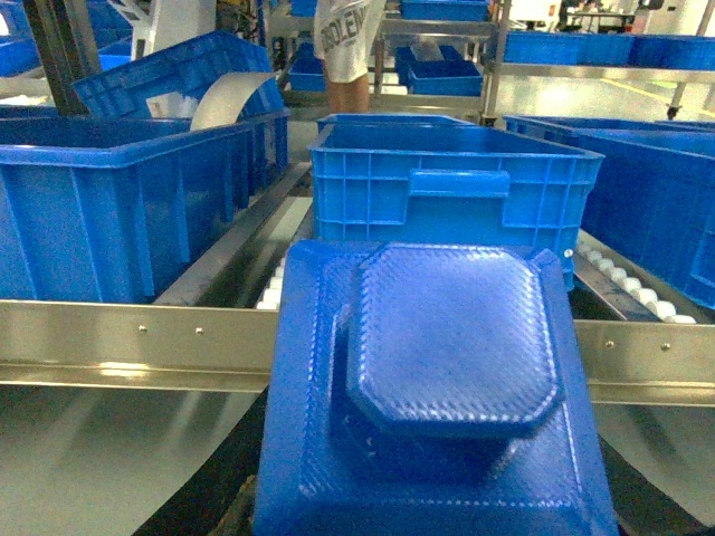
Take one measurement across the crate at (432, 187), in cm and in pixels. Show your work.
True span ≈ 30.2 cm
Edges: (313, 164), (580, 217)
Span in pixels = √((580 - 313)² + (217 - 164)²) = 272 px
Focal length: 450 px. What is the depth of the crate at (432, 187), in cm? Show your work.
Depth = focal length · true span / span in pixels = 450 · 30.2 / 272 = 50.0 cm
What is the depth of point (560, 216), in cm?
49.9
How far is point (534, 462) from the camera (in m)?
0.06
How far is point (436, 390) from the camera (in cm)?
6.1
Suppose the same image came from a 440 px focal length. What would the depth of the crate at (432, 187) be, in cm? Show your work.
Depth = focal length · true span / span in pixels = 440 · 30.2 / 272 = 48.9 cm
